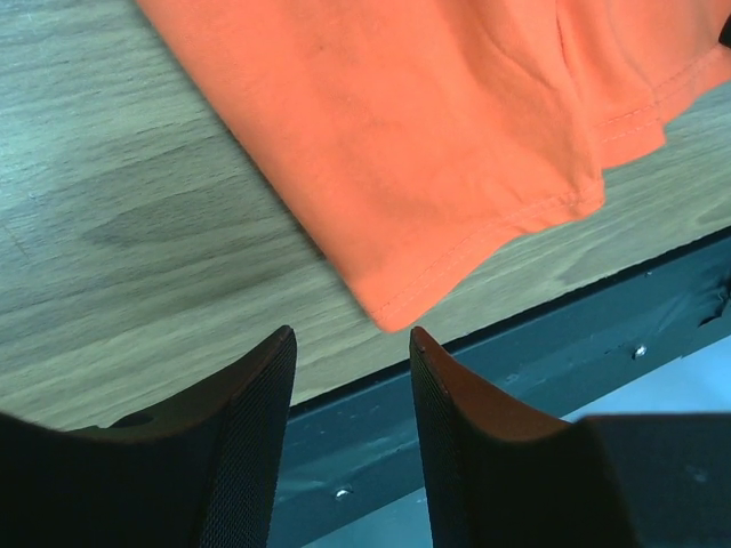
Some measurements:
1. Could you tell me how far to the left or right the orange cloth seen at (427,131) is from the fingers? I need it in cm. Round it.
Looks like 3 centimetres right.
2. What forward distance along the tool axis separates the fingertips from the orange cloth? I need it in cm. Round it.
I'd say 6 centimetres.
